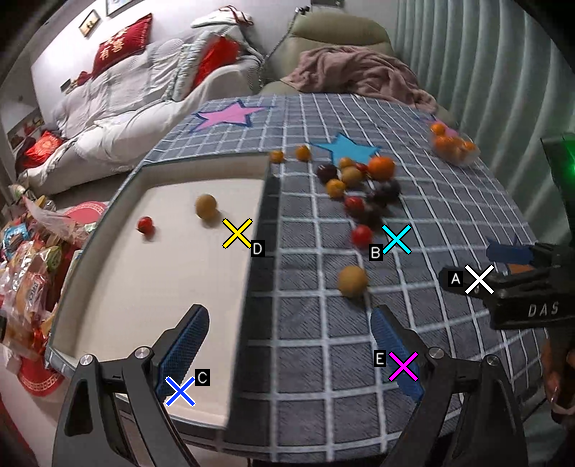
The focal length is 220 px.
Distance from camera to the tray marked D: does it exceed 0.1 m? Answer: yes
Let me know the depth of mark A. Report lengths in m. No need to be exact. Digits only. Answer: 0.10
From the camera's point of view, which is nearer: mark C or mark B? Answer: mark C
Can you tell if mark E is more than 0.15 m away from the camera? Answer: no
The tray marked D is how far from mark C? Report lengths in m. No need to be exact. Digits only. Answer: 0.16
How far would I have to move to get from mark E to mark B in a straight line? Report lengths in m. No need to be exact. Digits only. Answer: 0.18
